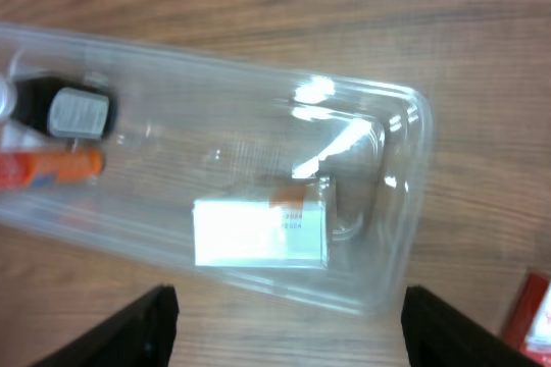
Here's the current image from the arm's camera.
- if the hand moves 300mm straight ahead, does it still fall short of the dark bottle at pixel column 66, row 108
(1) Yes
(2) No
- (2)
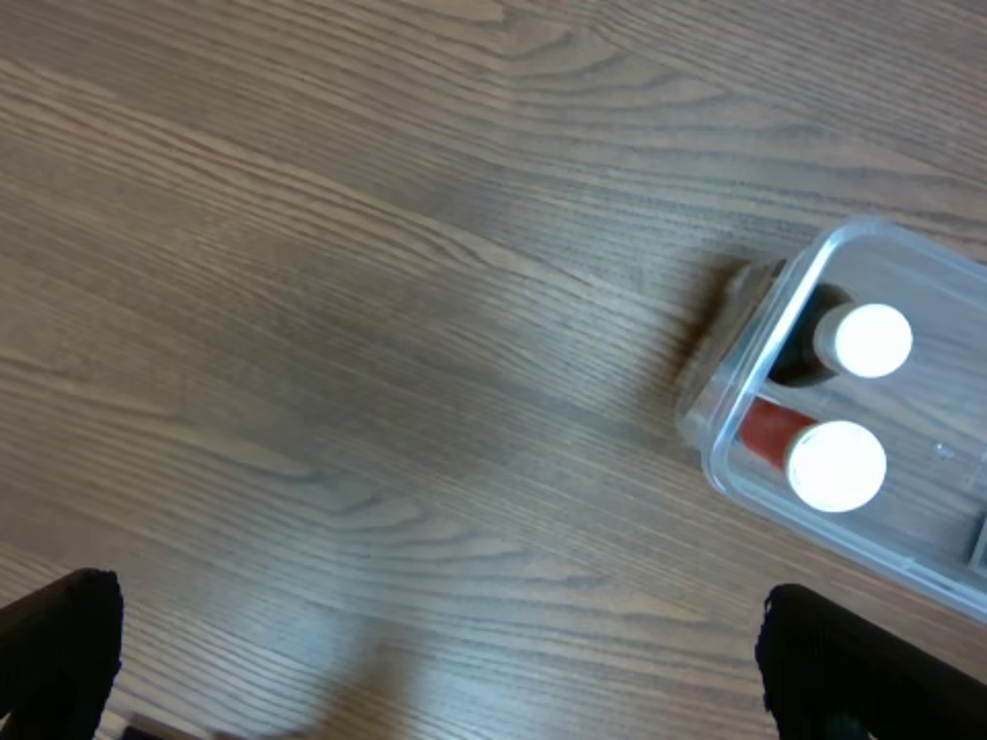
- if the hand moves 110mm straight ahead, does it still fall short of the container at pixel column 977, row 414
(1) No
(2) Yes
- (2)
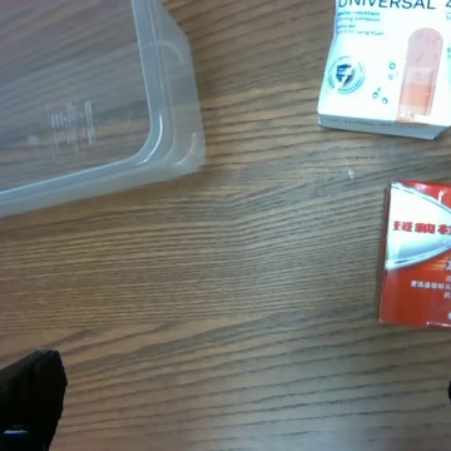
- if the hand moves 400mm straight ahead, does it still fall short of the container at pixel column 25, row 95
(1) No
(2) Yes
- (1)
